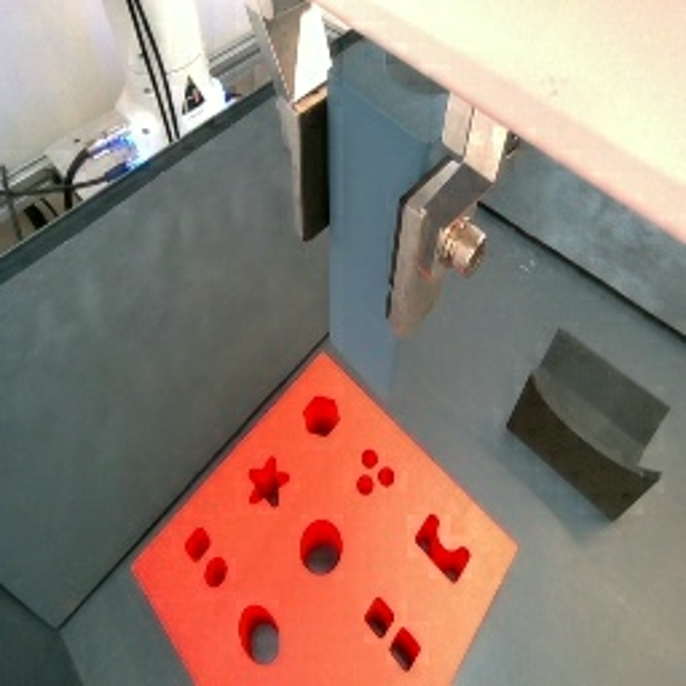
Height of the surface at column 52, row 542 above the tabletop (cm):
4.0
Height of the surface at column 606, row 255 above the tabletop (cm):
2.7
